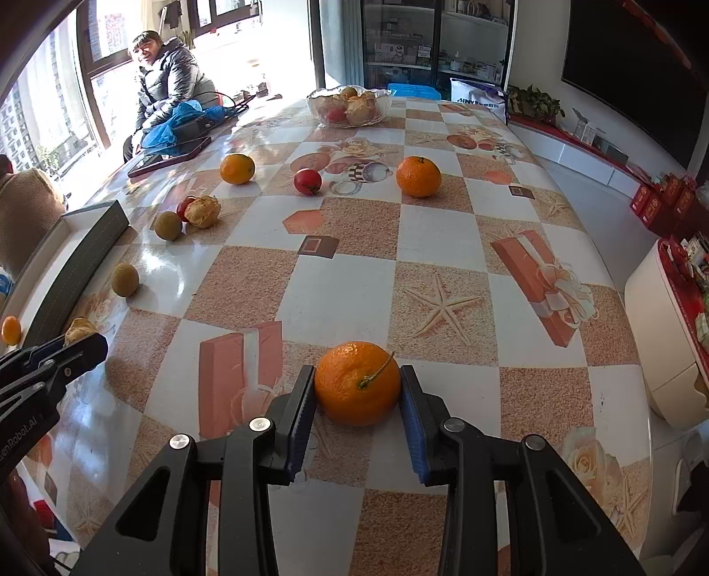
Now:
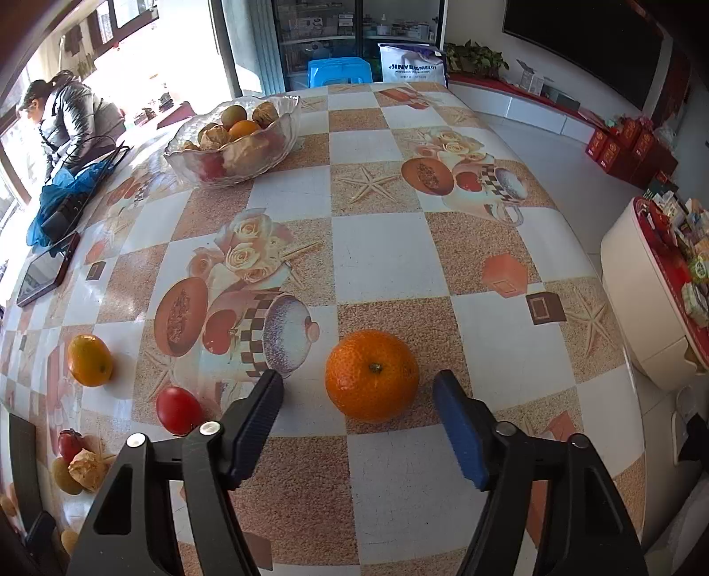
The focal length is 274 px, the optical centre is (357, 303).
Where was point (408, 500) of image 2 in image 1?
[430, 236]
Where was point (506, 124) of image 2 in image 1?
[557, 170]
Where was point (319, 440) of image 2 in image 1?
[384, 205]
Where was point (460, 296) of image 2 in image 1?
[468, 180]
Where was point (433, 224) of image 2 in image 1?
[459, 158]
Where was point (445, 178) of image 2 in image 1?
[471, 145]
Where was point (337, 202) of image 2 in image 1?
[407, 142]
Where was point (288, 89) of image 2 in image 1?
hidden
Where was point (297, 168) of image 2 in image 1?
[385, 128]
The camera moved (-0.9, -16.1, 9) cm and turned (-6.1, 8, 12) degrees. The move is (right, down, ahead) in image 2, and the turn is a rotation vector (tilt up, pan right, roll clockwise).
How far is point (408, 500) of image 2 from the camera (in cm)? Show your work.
In image 1: (430, 236)
Lens distortion: too large to triangulate
Estimated depth ≈ 9.6 cm
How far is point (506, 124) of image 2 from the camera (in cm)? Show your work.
In image 1: (557, 170)
Lens distortion: too large to triangulate
Estimated depth ≈ 136.5 cm
